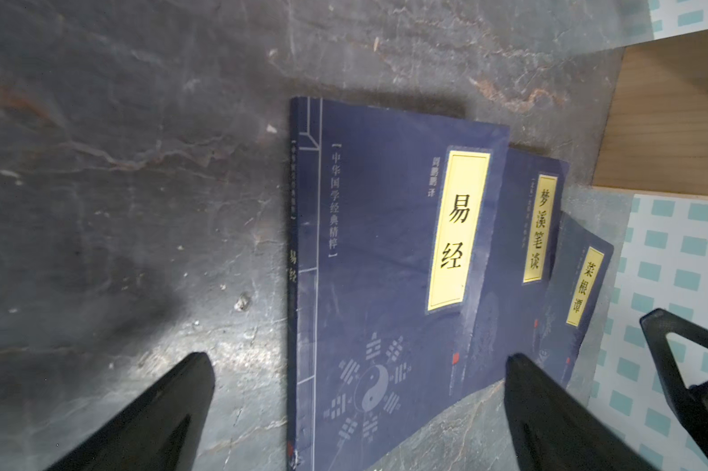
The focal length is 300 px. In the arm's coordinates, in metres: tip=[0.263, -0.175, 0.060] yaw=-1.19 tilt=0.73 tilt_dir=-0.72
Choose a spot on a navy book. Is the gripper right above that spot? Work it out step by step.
Navy book: pixel (396, 177)
Going straight down, the gripper lands at: (279, 306)
Offset right in the picture ≈ 0.060 m
Offset up in the picture ≈ 0.053 m
Picture right, in the arm's axes = (cos(yaw), sin(yaw)) = (cos(-1.19), sin(-1.19)) = (0.372, -0.928)
Picture up, in the arm's axes = (-sin(yaw), cos(yaw)) = (0.928, 0.372)
Move = offset right × picture right + offset up × picture up = 0.060 × (0.372, -0.928) + 0.053 × (0.928, 0.372) = (0.072, -0.036) m
New position = tip + move = (0.263, -0.175) + (0.072, -0.036) = (0.335, -0.211) m
Length of the move = √(0.072² + (-0.036)²) = 0.080 m
Lined up (within 0.02 m)? 0.080 ≥ 0.02, so no
